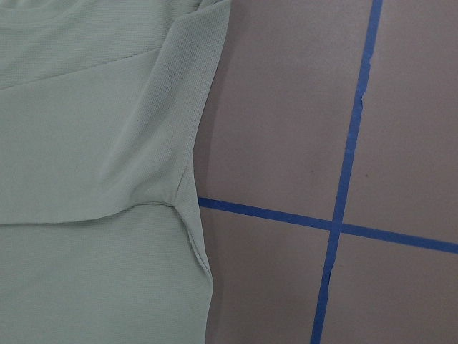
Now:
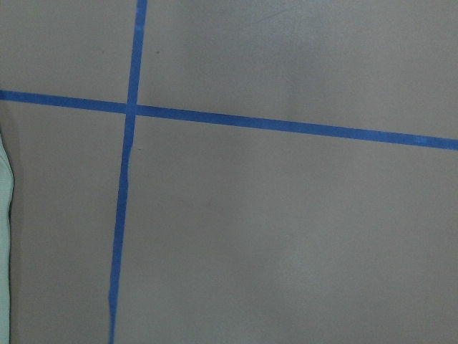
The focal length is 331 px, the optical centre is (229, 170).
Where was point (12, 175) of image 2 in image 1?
[212, 280]
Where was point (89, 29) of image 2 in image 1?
[300, 148]
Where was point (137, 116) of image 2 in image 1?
[341, 234]
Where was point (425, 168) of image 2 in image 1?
out of view
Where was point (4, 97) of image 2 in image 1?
[212, 205]
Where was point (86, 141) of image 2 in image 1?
[289, 253]
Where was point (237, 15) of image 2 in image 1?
[446, 146]
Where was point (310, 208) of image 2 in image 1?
out of view
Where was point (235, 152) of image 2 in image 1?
[438, 276]
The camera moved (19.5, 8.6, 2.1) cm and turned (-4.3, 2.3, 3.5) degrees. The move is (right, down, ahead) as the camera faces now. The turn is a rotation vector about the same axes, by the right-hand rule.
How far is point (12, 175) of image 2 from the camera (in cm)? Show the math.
Match in image 1: (212, 280)
Lens distortion: small
Without the rotation = (212, 280) rotated by (4.3, -2.3, -3.5) degrees = (205, 254)
Shift in x = 205 - 12 = 193 px
Pixels from centre = 205 - 229 = -24 px
Depth = (focal length · move right - pixels from centre · move ahead) / shift = (331 · 19.5 - (-24) · 2.1) / 193 = (6454.5 - (-50.4)) / 193 = 6504.9 / 193 = 33.7 cm
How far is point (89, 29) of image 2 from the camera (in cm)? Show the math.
Match in image 1: (300, 148)
Lens distortion: small
Without the rotation = (300, 148) rotated by (4.3, -2.3, -3.5) degrees = (285, 119)
Shift in x = 285 - 89 = 196 px
Pixels from centre = 285 - 229 = 56 px
Depth = (focal length · move right - pixels from centre · move ahead) / shift = (331 · 19.5 - 56 · 2.1) / 196 = (6454.5 - 117.6) / 196 = 6336.9 / 196 = 32.3 cm
